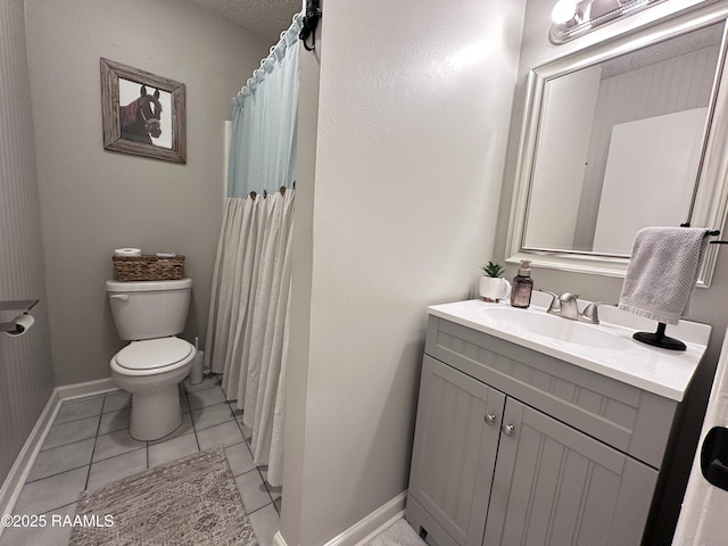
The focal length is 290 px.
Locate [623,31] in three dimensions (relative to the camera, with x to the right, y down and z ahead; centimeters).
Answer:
(95, -88, 104)

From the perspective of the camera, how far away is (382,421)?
3.55 feet

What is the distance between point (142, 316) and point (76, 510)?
88cm

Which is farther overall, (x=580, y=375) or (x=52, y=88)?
(x=52, y=88)

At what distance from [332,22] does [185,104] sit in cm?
164

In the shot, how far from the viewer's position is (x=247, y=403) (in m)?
1.50

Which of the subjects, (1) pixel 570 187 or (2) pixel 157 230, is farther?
(2) pixel 157 230

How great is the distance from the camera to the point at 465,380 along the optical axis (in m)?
0.95

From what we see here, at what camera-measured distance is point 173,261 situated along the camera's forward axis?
5.87 feet

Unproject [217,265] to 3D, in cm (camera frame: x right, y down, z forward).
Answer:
(-103, -5, 202)

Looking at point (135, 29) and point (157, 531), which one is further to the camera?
point (135, 29)

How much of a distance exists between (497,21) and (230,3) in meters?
1.65

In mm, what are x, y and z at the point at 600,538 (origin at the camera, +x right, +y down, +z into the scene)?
(560, 630, 680)

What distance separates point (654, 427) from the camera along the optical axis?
23.9 inches

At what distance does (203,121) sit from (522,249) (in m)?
2.14

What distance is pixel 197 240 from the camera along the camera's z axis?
80.3 inches

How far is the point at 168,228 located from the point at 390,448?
1.90 m

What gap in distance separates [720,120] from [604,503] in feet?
3.81

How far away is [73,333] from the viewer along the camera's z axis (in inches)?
67.7

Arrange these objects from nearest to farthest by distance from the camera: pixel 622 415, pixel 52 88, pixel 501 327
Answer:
pixel 622 415
pixel 501 327
pixel 52 88

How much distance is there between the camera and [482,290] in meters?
1.26

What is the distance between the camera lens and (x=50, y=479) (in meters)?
1.23

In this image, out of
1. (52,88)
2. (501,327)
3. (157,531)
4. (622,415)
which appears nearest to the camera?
(622,415)
